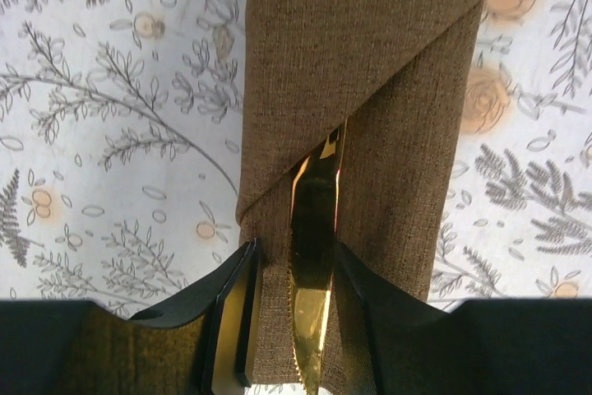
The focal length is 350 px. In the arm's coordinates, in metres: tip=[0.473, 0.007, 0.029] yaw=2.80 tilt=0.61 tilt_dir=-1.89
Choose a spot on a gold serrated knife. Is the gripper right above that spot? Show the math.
Gold serrated knife: pixel (315, 185)
Spot straight below the gripper: (295, 245)
Error right in the picture ≈ 0.008 m
Error up in the picture ≈ 0.026 m
Picture right, in the arm's axes = (cos(yaw), sin(yaw)) = (cos(2.80), sin(2.80)) = (-0.942, 0.335)
Picture up, in the arm's axes = (-sin(yaw), cos(yaw)) = (-0.335, -0.942)
Move = error right × picture right + error up × picture up = 0.008 × (-0.942, 0.335) + 0.026 × (-0.335, -0.942) = (-0.016, -0.022) m
Target = tip + move = (0.473, 0.007) + (-0.016, -0.022) = (0.457, -0.015) m
Distance to move = √((-0.016)² + (-0.022)²) = 0.027 m
Lined up (within 0.02 m)? 0.027 ≥ 0.02, so no
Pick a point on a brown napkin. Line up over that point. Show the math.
Brown napkin: pixel (361, 59)
Spot straight below the gripper: (295, 245)
Error right in the picture ≈ 0.024 m
Error up in the picture ≈ 0.073 m
Picture right, in the arm's axes = (cos(yaw), sin(yaw)) = (cos(2.80), sin(2.80)) = (-0.942, 0.335)
Picture up, in the arm's axes = (-sin(yaw), cos(yaw)) = (-0.335, -0.942)
Move = error right × picture right + error up × picture up = 0.024 × (-0.942, 0.335) + 0.073 × (-0.335, -0.942) = (-0.047, -0.061) m
Target = tip + move = (0.473, 0.007) + (-0.047, -0.061) = (0.426, -0.054) m
Distance to move = √((-0.047)² + (-0.061)²) = 0.077 m
Lined up before the move (within 0.02 m)? 0.077 ≥ 0.02, so no
